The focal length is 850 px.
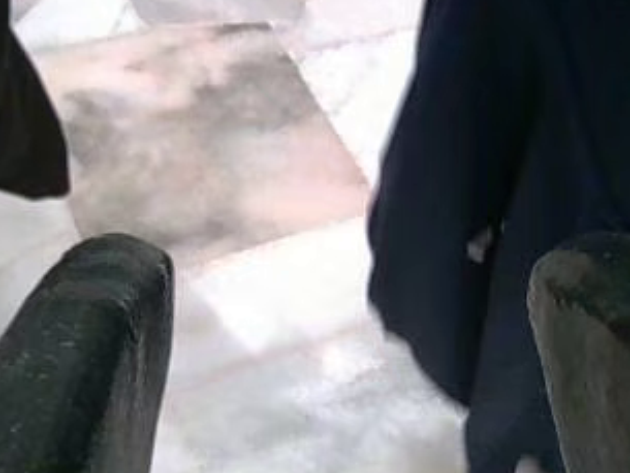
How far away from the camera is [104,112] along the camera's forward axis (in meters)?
0.999

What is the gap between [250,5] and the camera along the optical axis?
1038mm

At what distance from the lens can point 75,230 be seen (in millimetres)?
935

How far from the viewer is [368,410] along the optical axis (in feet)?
2.668

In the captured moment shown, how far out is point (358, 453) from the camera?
798 mm

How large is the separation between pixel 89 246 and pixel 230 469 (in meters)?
0.748

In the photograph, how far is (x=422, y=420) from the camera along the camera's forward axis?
80.3cm

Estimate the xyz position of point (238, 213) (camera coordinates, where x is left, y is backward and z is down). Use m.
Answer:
(0.084, -0.920, -0.025)

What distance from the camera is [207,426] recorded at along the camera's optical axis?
0.824 meters

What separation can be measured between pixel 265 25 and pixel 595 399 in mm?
980

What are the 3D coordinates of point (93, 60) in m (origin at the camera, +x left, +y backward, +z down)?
(0.276, -1.035, -0.219)

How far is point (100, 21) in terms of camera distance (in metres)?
1.060

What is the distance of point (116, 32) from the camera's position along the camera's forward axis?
1050 millimetres

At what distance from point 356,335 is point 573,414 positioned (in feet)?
2.492

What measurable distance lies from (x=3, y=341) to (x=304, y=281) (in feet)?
2.641

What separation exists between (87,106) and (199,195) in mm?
197

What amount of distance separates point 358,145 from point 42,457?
88.6 centimetres

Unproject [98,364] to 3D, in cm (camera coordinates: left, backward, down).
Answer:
(1.8, -6.9, 1.1)
